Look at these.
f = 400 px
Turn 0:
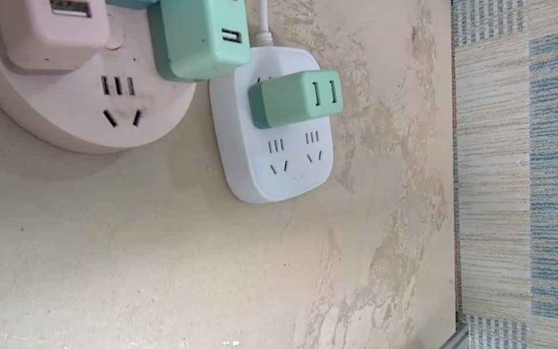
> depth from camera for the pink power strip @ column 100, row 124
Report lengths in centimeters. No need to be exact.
19
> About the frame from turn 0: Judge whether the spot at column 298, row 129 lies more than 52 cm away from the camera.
No.
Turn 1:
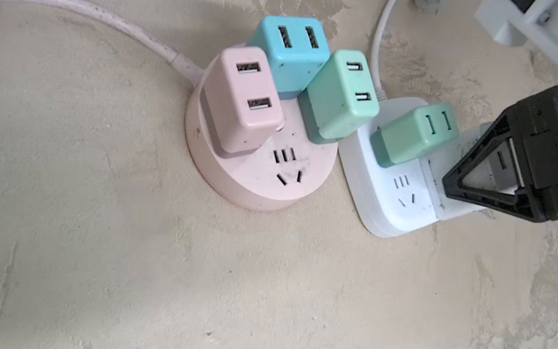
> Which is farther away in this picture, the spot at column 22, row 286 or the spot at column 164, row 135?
spot at column 164, row 135
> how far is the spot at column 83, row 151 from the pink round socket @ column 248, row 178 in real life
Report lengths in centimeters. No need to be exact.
9
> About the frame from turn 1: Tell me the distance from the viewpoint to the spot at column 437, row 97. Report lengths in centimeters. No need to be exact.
40
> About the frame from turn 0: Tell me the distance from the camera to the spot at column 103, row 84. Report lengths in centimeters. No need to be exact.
20
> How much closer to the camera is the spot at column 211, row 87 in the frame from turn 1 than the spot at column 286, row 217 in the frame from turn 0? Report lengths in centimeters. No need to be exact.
10
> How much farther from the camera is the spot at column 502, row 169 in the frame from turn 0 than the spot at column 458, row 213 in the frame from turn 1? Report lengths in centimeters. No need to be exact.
33
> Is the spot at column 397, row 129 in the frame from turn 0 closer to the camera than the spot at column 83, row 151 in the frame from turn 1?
No.
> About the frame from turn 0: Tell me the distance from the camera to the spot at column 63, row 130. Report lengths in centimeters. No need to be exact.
18
